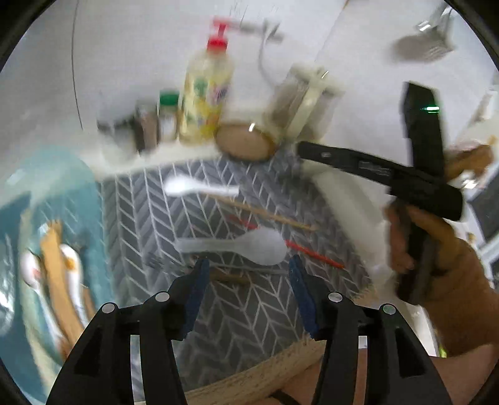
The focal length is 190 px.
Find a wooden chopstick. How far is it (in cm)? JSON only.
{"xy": [265, 213], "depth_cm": 34.2}
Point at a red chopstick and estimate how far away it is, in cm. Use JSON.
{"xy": [312, 252], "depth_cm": 32.1}
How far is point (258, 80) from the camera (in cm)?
40.9
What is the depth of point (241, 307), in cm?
23.9
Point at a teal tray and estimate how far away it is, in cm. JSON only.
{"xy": [94, 193], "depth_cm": 25.1}
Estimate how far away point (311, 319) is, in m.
0.070
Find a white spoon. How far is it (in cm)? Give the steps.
Pixel: (193, 188)
Edges: (163, 185), (239, 185)
Size in pixels = 239 - 163 = 76 px
True size ≈ 13.9 cm
Depth = focal length * true size / size in pixels = 190 * 13.9 / 76 = 34.8 cm
